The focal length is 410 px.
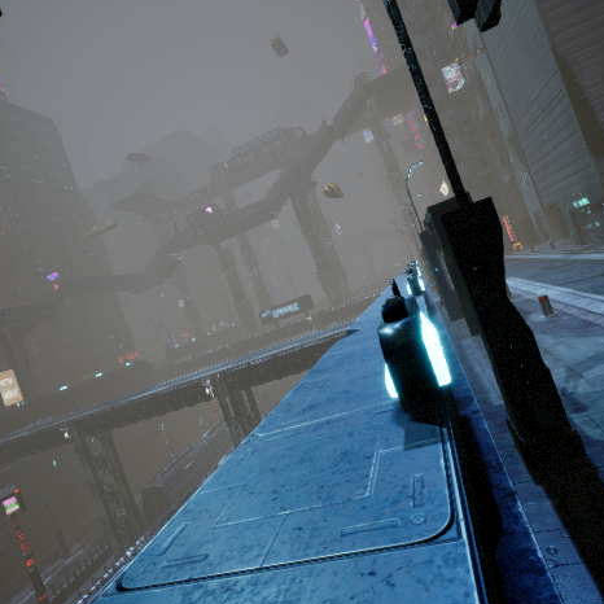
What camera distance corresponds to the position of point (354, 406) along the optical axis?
2382mm

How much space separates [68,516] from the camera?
1703 inches

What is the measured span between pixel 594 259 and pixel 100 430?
33.4 m

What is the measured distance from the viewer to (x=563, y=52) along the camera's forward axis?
18.7 meters

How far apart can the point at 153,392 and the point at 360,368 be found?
93.2ft

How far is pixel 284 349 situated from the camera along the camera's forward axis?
26115mm

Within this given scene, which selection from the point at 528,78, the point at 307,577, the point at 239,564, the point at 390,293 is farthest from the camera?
the point at 528,78

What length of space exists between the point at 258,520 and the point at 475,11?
15.0 feet

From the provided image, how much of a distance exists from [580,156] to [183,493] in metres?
39.3

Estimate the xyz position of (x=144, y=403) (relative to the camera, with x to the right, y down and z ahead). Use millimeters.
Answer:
(-11482, 7404, 30277)

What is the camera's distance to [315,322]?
57828mm

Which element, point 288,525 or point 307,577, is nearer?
point 307,577

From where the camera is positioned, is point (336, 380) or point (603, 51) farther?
point (603, 51)

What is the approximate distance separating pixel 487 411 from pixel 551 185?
2362 centimetres

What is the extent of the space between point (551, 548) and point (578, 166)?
22.4m

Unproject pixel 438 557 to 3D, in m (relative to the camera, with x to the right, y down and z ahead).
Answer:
(0.32, 0.60, 0.99)

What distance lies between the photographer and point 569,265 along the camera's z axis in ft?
61.2

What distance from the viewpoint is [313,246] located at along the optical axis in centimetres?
6652

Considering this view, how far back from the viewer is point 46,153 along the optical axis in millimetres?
72892

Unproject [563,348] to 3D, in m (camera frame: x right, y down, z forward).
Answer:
(5.17, 0.91, 8.25)

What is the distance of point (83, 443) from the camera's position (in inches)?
1292

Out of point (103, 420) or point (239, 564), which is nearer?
point (239, 564)

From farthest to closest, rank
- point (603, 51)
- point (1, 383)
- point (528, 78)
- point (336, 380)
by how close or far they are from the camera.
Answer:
point (1, 383) → point (528, 78) → point (603, 51) → point (336, 380)
